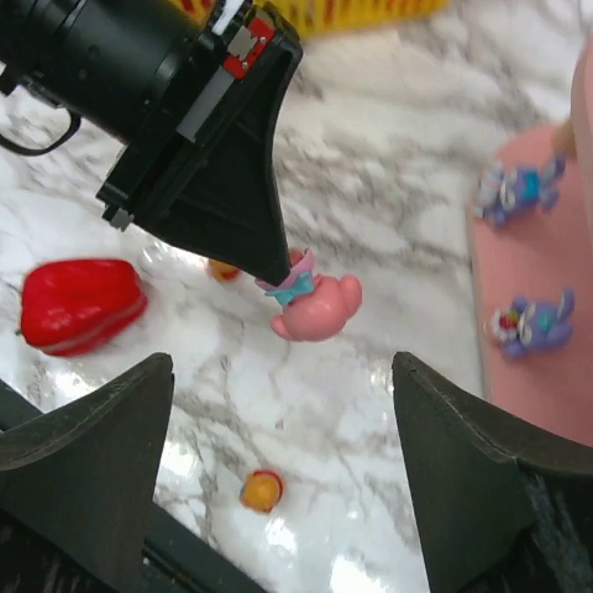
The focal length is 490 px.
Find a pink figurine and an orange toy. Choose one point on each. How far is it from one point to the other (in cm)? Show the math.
Pink figurine: at (318, 303), depth ≈ 27.5 cm
Orange toy: at (263, 488), depth ≈ 34.8 cm
Offset across the image ≈ 13.9 cm
Depth offset = 34.8 - 27.5 = 7.3 cm
Distance = √(offset across the image² + depth offset²) = √(13.9² + 7.3²) = 15.7 cm
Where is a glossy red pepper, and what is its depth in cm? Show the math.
Pixel: (79, 303)
Edge pixels: (82, 259), (86, 352)
Apparent size = √((86 - 82)² + (352 - 259)²) = 93 px
Physical size ≈ 7.3 cm
Distance = focal length · physical size / apparent size = 490 · 7.3 / 93 = 38.5 cm
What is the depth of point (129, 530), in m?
0.110
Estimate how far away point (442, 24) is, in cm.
47.8
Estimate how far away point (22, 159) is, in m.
0.456
